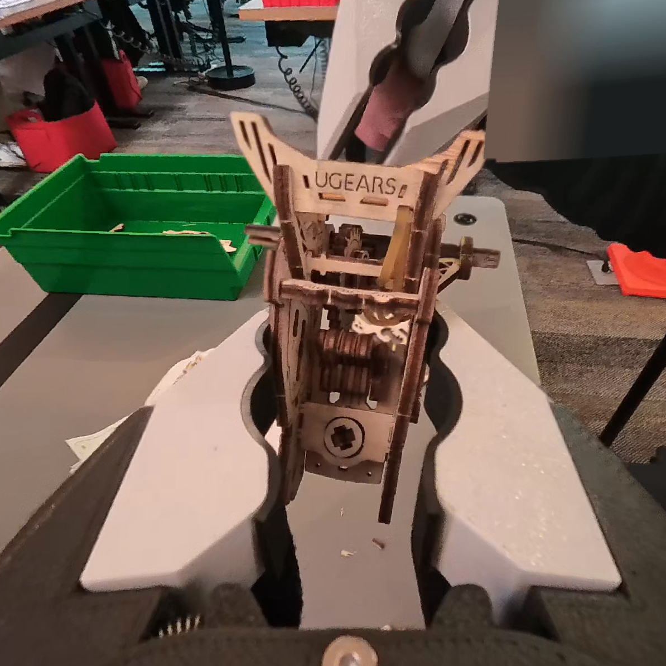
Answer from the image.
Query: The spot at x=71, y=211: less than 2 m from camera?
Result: Yep
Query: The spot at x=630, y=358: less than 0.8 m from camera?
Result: Nope
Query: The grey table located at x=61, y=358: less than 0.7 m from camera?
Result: Yep
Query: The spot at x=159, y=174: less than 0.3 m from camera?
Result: Nope
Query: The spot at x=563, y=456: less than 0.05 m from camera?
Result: Nope
